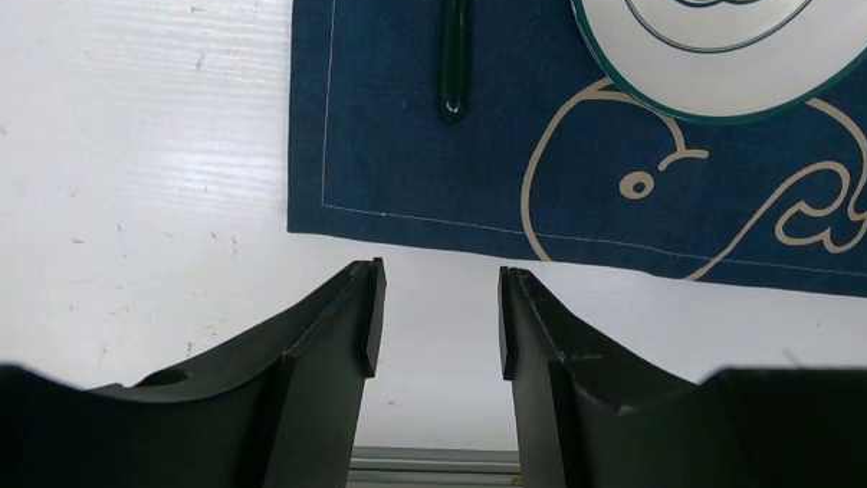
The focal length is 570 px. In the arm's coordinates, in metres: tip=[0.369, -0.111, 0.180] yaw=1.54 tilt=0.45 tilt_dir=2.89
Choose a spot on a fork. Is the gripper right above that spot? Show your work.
Fork: at (456, 36)
Spot straight below the gripper: (418, 111)
Gap right in the image ≈ 0.019 m
Gap up in the image ≈ 0.039 m
Image right, in the arm's axes = (cos(yaw), sin(yaw)) = (cos(1.54), sin(1.54)) = (0.031, 1.000)
Image up, in the arm's axes = (-sin(yaw), cos(yaw)) = (-1.000, 0.031)
Move = gap right * image right + gap up * image up = 0.019 * (0.031, 1.000) + 0.039 * (-1.000, 0.031) = (-0.038, 0.020) m
Target = tip + move = (0.369, -0.111) + (-0.038, 0.020) = (0.331, -0.091) m
Distance to move = sqrt((-0.038)^2 + 0.020^2) = 0.043 m
Lined up (within 0.02 m)? 0.043 >= 0.02, so no
